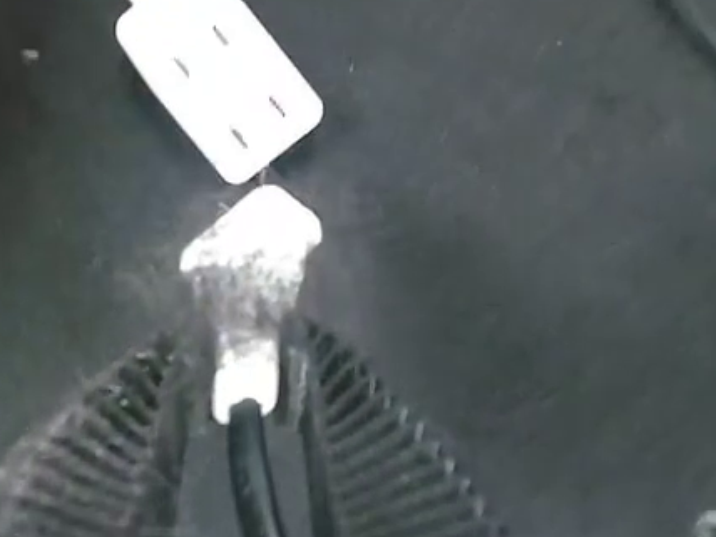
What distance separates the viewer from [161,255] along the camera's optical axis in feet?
0.67

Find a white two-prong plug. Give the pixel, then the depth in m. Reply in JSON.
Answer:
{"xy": [250, 268], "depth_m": 0.114}

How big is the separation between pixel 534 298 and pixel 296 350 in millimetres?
118

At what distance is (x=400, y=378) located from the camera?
22.1cm

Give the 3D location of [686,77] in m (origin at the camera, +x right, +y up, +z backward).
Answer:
(0.088, 0.052, -0.213)

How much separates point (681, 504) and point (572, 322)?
6.9 centimetres

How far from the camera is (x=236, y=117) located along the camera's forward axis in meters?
0.19

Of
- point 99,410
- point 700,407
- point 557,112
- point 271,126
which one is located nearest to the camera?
point 99,410

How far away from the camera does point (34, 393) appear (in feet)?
0.68

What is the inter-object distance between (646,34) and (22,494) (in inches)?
7.47

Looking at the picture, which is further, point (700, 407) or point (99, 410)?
point (700, 407)

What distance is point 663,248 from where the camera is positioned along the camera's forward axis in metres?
0.22

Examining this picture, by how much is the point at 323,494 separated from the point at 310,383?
0.067 feet

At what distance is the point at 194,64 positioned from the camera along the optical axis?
7.15 inches

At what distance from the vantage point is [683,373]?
234mm

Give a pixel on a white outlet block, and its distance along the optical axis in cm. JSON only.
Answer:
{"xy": [216, 67], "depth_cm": 18.3}

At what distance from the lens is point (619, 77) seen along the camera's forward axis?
0.21 metres

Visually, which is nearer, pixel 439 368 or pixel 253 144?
pixel 253 144

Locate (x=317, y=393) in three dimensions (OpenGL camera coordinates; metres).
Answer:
(-0.006, -0.018, -0.108)
